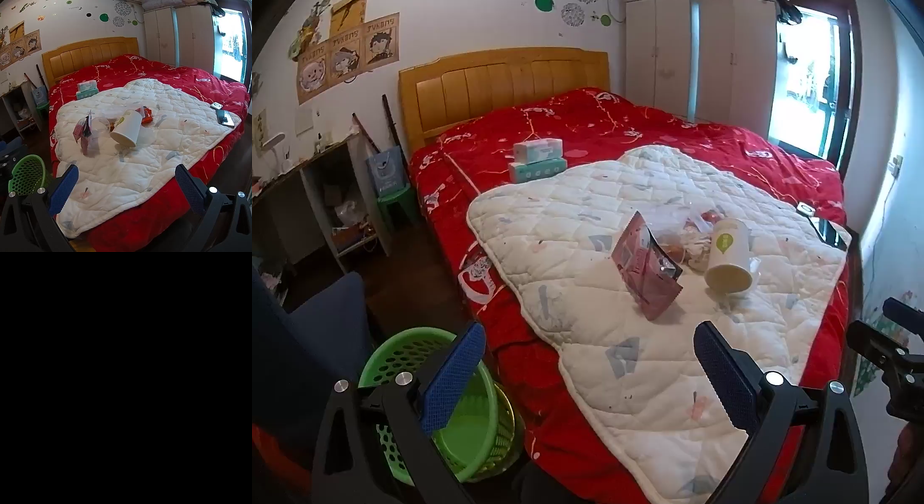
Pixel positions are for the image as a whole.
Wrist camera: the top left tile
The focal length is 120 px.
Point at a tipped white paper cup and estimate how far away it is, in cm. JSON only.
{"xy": [126, 129], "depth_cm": 28.9}
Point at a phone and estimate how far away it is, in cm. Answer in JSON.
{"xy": [225, 118], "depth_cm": 38.7}
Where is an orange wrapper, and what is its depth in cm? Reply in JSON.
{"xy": [146, 115], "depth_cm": 41.1}
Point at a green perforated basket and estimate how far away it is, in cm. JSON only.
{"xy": [28, 174], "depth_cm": 45.6}
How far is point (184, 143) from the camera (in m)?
0.32
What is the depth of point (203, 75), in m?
1.04
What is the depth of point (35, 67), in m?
1.29
